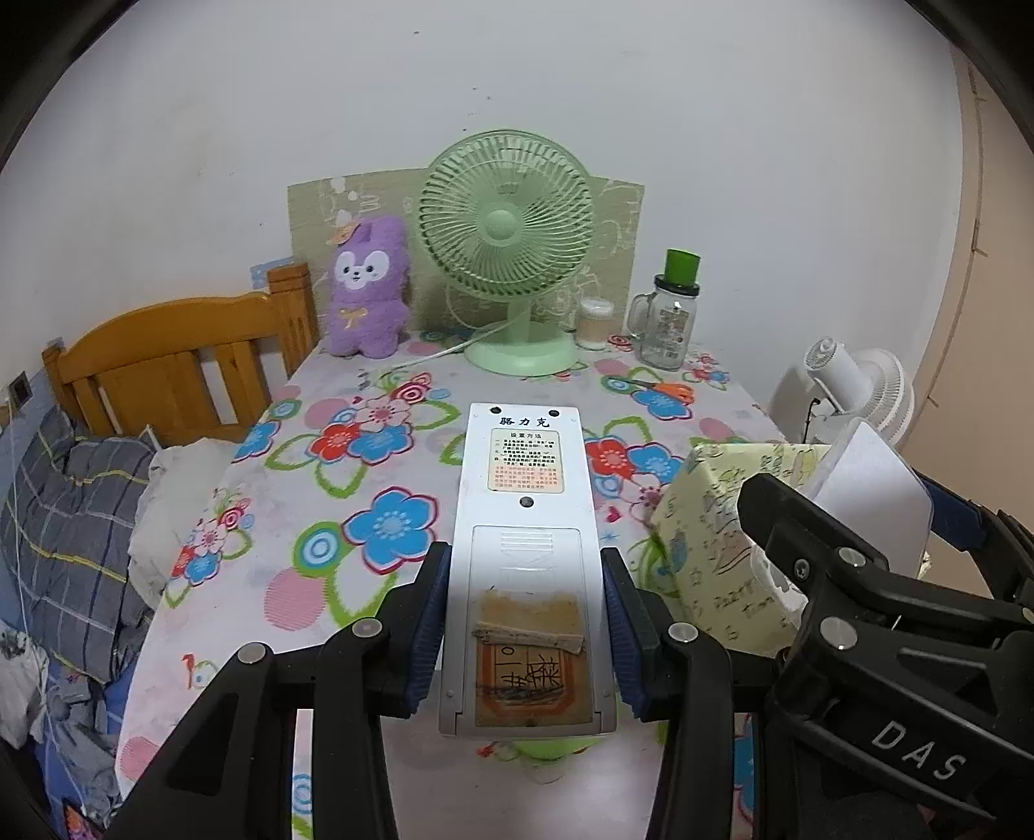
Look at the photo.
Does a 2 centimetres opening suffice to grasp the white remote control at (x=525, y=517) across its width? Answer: no
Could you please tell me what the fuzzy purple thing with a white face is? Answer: It is a plush toy with a small bow on its front.
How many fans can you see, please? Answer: Two fans.
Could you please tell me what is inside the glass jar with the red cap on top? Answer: The cap on top is green, not red, and the jar looks empty.
